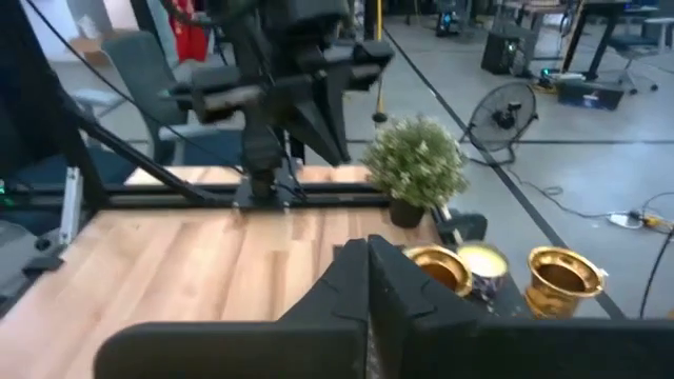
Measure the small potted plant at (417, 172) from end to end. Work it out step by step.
Physical span ~ 17.2 cm
Opposite edges: (385, 127), (442, 206)
Apparent span = sqrt((442 - 385)**2 + (206 - 127)**2) = 97 px
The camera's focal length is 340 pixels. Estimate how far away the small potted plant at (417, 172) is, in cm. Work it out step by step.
Depth = focal length * physical span / apparent span = 340 * 17.2 / 97 = 60.3 cm
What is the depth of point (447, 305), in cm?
6.2
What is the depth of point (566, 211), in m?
2.12
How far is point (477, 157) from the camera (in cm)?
270.2
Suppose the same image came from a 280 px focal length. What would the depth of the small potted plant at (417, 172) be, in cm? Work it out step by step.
Depth = focal length * physical span / apparent span = 280 * 17.2 / 97 = 49.6 cm
